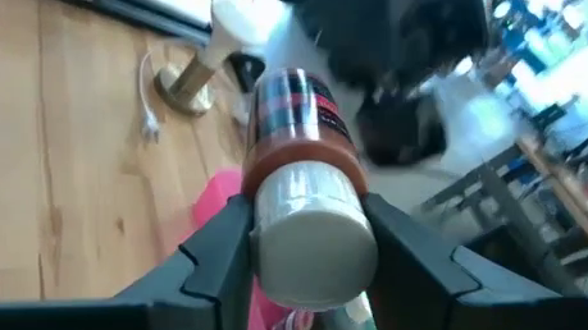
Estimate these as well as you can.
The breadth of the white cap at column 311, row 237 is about 2.5 cm.
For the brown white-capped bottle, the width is 2.9 cm.
